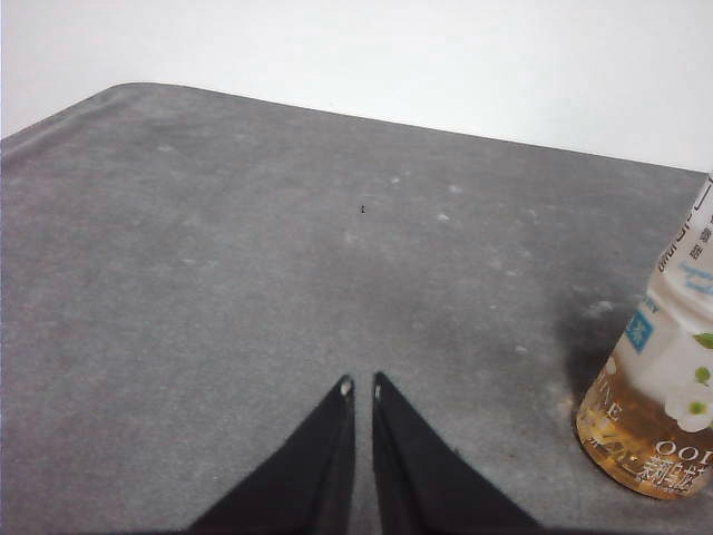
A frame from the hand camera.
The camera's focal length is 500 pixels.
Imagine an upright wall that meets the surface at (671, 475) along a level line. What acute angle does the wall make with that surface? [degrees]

Around 0 deg

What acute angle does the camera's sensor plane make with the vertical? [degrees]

Around 33 deg

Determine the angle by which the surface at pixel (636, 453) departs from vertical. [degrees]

Around 2 deg

